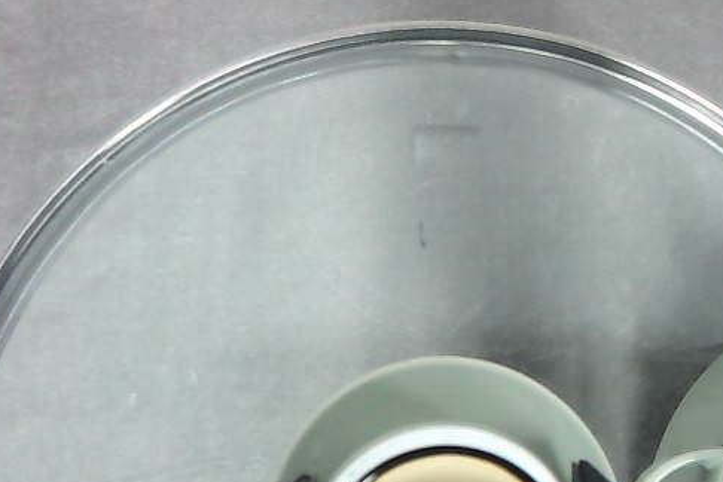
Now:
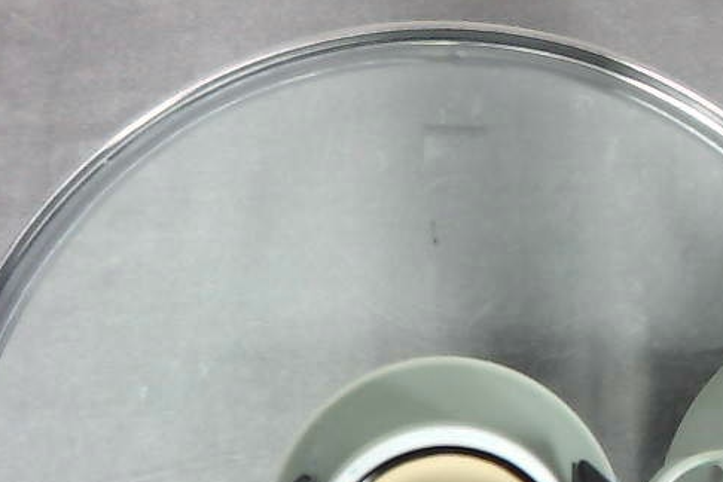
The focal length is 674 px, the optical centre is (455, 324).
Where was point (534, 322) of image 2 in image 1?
[523, 323]
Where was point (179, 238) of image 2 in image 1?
[166, 244]
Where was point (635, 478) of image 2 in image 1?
[626, 477]
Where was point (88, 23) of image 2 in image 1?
[73, 29]
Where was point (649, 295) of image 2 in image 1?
[637, 294]
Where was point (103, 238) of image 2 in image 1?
[90, 245]
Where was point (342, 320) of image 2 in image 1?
[331, 324]
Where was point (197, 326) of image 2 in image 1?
[185, 332]
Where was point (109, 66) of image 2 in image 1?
[94, 72]
